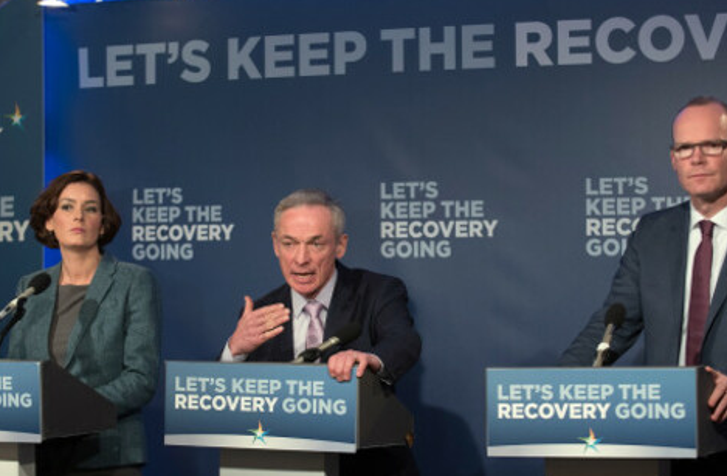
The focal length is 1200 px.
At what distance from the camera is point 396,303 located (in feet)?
11.9

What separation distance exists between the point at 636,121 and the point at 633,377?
2.61 metres

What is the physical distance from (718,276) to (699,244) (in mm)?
123

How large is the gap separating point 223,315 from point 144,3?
1.49 metres

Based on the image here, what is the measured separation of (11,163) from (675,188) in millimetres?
3042

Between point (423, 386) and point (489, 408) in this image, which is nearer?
point (489, 408)

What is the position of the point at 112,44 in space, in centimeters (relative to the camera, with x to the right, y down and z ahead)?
(-117, -90, 564)

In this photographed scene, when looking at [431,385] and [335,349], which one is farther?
[431,385]

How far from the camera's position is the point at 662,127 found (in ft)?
16.9

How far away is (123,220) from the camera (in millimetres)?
5557

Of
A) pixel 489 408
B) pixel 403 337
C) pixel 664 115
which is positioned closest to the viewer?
pixel 489 408

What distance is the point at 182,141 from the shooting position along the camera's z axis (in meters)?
5.55

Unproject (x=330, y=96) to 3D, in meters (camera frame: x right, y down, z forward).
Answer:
(-0.15, -0.64, 5.46)

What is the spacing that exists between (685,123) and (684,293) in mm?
500

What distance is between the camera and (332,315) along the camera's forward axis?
360 centimetres

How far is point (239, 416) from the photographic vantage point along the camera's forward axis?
3.03 meters

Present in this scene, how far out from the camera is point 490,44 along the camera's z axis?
531cm

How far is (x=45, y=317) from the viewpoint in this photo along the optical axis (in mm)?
3765

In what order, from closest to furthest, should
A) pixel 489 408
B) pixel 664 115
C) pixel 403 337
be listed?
pixel 489 408, pixel 403 337, pixel 664 115

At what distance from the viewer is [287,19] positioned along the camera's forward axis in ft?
18.0

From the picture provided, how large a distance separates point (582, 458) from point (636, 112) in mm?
2589

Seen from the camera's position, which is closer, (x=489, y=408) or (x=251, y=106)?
(x=489, y=408)

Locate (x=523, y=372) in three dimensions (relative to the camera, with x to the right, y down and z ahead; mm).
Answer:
(377, 318, 2839)
